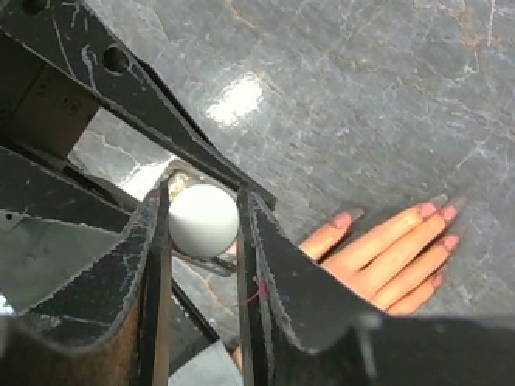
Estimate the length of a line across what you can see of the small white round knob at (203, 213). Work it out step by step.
True size ≈ 1.5 cm
Edges: (203, 185), (203, 258)
Size in pixels = 258 − 185 = 73 px
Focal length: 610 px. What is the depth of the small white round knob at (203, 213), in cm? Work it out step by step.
Depth = focal length × true size ÷ size in pixels = 610 × 1.5 ÷ 73 = 12.5 cm
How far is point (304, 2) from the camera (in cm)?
49.4
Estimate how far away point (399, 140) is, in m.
0.47
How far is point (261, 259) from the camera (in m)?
0.10
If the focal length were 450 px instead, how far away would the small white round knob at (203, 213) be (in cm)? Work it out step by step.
Depth = focal length × true size ÷ size in pixels = 450 × 1.5 ÷ 73 = 9.2 cm
